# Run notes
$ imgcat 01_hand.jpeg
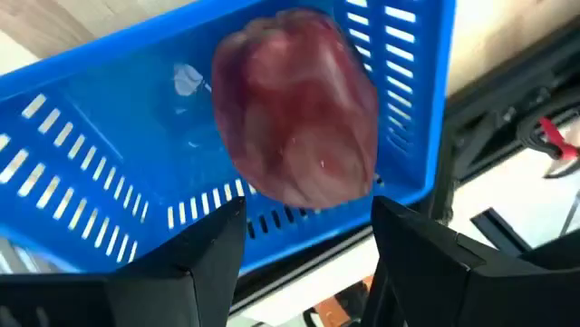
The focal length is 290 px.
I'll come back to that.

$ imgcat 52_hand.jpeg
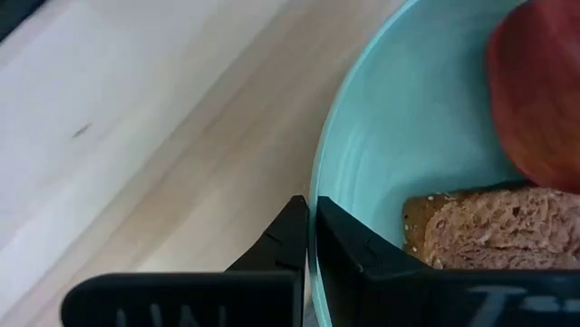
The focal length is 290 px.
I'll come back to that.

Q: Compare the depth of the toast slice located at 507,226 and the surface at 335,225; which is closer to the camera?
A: surface at 335,225
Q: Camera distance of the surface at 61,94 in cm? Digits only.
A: 12.8
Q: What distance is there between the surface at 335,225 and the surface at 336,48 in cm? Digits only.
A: 9.8
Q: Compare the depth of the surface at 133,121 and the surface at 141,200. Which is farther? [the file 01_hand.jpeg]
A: surface at 141,200
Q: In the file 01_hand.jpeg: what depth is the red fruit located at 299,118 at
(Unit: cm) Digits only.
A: 10.5
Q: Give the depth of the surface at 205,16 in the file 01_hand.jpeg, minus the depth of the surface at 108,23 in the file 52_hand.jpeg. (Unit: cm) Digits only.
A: -4.9
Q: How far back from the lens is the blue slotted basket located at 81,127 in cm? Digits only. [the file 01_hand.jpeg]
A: 13.6
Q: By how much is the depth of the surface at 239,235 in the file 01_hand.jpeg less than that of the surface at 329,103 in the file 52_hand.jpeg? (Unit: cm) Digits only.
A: 5.1
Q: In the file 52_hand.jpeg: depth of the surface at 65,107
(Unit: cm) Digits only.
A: 12.9
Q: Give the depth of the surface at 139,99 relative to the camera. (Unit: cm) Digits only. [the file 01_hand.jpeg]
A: 13.9
